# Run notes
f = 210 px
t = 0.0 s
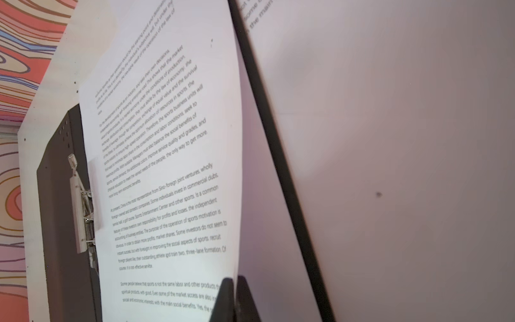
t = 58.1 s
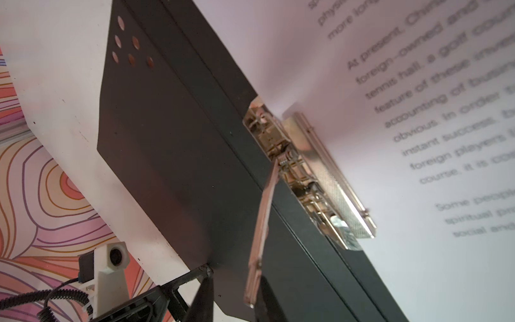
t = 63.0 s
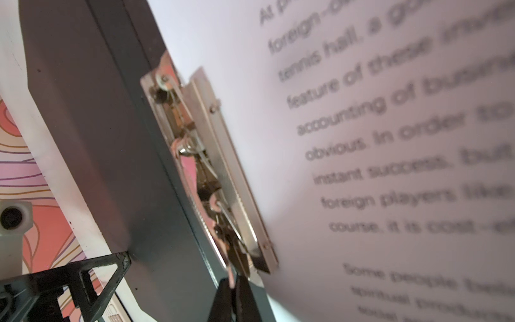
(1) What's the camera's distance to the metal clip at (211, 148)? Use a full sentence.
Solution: The distance between the lens and the metal clip at (211, 148) is 0.077 m.
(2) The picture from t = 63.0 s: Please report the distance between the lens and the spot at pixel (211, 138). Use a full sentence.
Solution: The range from the camera to the spot at pixel (211, 138) is 0.074 m.
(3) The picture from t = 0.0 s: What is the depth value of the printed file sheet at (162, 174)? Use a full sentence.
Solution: Seen from the camera, the printed file sheet at (162, 174) lies at a depth of 0.148 m.
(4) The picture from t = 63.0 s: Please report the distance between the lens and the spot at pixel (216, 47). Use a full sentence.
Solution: Measured from the camera, the spot at pixel (216, 47) is 0.062 m away.
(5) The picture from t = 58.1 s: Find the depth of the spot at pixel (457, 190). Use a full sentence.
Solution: The estimated depth of the spot at pixel (457, 190) from the camera is 0.094 m.
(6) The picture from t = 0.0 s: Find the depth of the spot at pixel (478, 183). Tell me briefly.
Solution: The depth of the spot at pixel (478, 183) is 0.072 m.
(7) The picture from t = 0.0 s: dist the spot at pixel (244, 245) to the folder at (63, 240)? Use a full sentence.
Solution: The real-world distance between the spot at pixel (244, 245) and the folder at (63, 240) is approximately 0.310 m.
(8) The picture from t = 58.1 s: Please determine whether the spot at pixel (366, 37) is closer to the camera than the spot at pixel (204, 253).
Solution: Yes.
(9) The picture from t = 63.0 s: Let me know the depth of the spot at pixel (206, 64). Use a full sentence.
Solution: The distance between the lens and the spot at pixel (206, 64) is 0.066 m.
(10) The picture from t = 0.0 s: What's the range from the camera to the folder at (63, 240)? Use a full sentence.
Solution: Along the camera's viewing axis, the folder at (63, 240) is 0.263 m out.
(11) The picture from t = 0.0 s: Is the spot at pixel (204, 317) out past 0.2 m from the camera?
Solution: No.
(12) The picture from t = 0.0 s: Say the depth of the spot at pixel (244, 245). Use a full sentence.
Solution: The distance between the lens and the spot at pixel (244, 245) is 0.112 m.
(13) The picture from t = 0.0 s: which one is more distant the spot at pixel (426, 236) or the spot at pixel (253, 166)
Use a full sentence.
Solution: Of the spot at pixel (426, 236) and the spot at pixel (253, 166), the more remote from the camera is the spot at pixel (253, 166).
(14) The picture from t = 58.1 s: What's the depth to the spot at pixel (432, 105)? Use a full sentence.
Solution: From where the picture was taken, the spot at pixel (432, 105) is about 0.085 m away.
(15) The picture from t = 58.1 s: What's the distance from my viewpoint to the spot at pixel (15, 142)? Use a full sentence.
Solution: The camera sees the spot at pixel (15, 142) at a depth of 0.488 m.
